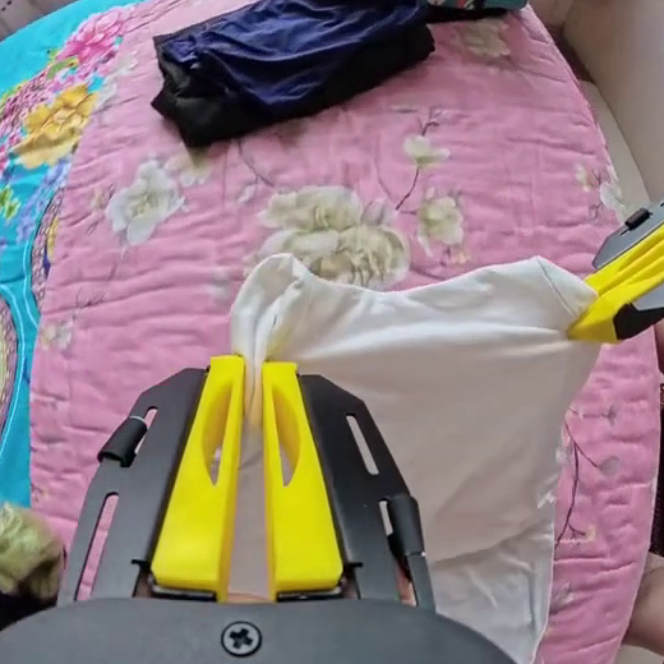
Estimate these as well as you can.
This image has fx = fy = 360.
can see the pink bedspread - Yes
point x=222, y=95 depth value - 33.5cm
